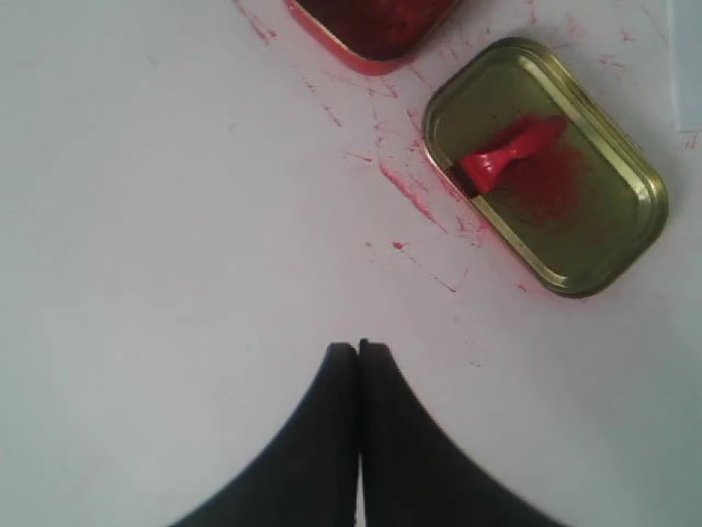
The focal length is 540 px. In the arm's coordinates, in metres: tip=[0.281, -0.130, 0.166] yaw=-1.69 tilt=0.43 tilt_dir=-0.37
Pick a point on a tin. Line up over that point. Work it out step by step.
Tin: at (584, 216)
Where the gripper would land: (318, 319)
Gap right in the image ≈ 0.142 m
Gap up in the image ≈ 0.053 m
Image right, in the arm's axes = (cos(yaw), sin(yaw)) = (cos(-1.69), sin(-1.69)) = (-0.119, -0.993)
Image up, in the arm's axes = (-sin(yaw), cos(yaw)) = (0.993, -0.119)
Move = gap right * image right + gap up * image up = 0.142 * (-0.119, -0.993) + 0.053 * (0.993, -0.119) = (0.036, -0.147) m
Goal = tip + move = (0.281, -0.130) + (0.036, -0.147) = (0.317, -0.277) m
Length of the move = sqrt(0.036^2 + (-0.147)^2) = 0.151 m
Lined up to begin with (within 0.02 m)? 0.151 >= 0.02, so no
